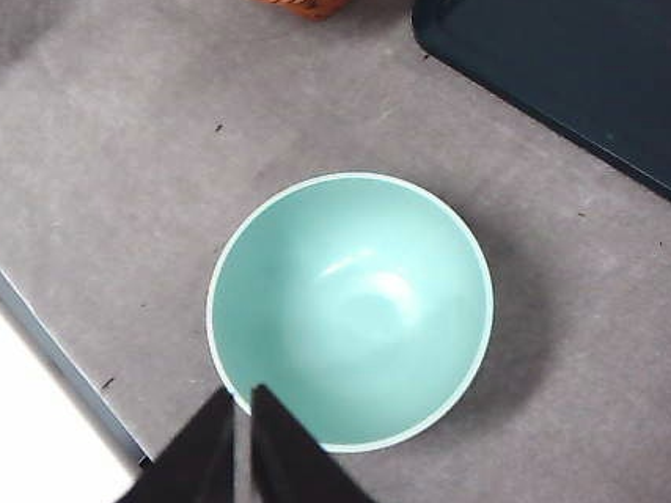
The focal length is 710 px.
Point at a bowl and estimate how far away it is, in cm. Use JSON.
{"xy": [349, 301], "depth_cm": 34.8}
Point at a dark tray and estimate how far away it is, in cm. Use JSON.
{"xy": [583, 5], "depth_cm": 36.4}
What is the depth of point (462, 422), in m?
0.317
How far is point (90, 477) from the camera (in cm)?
36.3
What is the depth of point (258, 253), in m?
0.337
